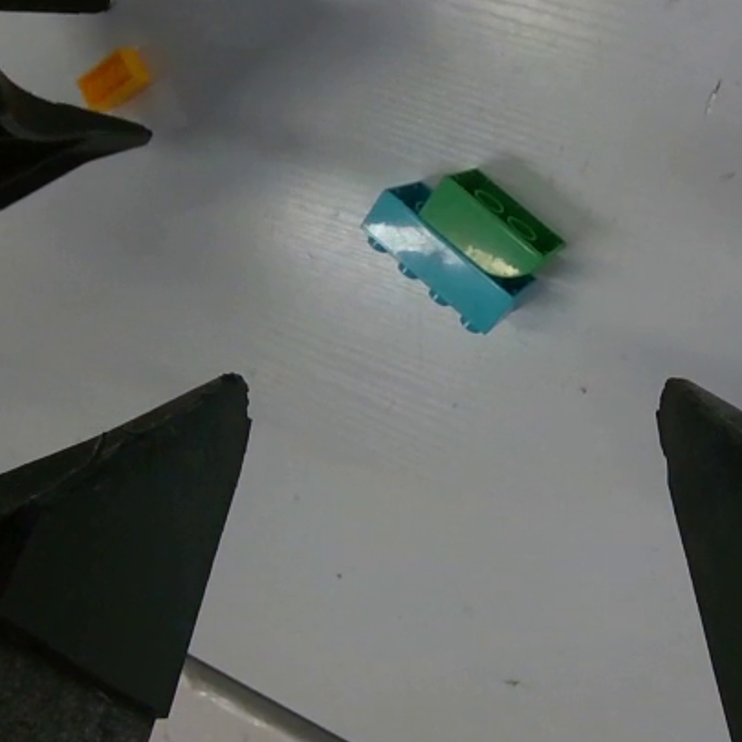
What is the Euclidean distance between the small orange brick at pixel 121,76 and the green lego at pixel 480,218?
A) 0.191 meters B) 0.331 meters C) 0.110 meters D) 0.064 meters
A
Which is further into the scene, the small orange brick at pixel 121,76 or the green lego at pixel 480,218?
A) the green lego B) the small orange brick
B
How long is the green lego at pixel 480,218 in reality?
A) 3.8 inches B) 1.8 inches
B
